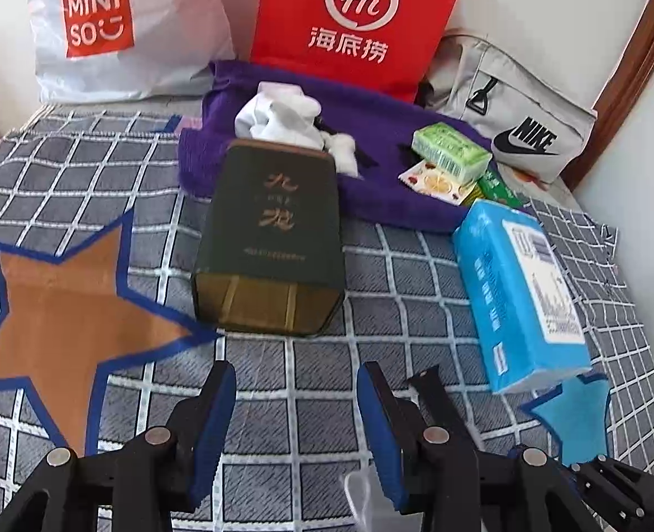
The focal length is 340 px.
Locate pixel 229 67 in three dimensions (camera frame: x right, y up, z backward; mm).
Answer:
(-106, 231, -338)

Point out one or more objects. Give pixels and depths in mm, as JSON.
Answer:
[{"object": "dark green box", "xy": [270, 236], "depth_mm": 179}]

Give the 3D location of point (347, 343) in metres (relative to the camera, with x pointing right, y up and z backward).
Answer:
(0.014, -0.051, -0.223)

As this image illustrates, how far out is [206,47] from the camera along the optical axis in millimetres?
310

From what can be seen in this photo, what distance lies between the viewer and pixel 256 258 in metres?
0.170

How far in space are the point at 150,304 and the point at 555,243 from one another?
0.487 m

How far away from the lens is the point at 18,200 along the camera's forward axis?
20.5 centimetres

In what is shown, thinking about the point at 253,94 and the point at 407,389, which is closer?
the point at 407,389

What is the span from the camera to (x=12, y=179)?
8.39 inches

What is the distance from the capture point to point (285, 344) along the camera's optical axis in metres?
0.210

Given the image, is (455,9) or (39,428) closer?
(39,428)

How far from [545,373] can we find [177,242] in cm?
27.8

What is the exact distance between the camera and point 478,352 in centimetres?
25.3

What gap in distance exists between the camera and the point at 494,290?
247 mm

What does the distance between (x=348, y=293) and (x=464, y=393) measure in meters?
0.115

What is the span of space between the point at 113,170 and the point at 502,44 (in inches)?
20.09

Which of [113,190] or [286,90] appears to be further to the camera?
[286,90]

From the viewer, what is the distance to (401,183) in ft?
1.133
